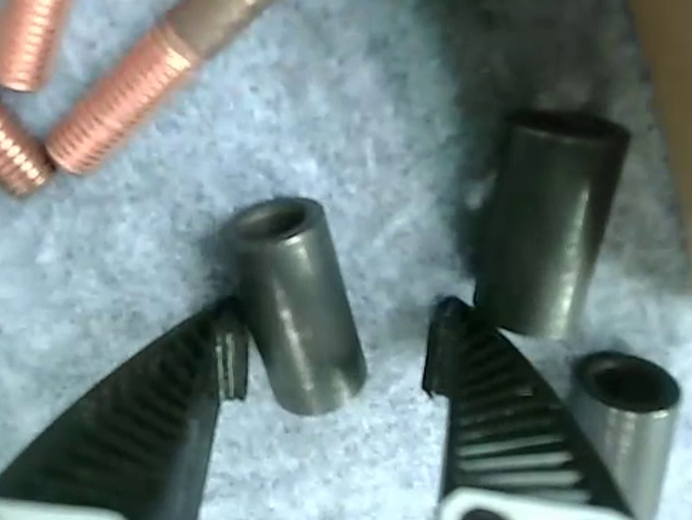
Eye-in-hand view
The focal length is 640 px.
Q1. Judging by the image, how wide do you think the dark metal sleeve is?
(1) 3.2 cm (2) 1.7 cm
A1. (2)

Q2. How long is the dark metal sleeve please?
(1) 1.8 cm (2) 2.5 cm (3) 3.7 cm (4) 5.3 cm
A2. (3)

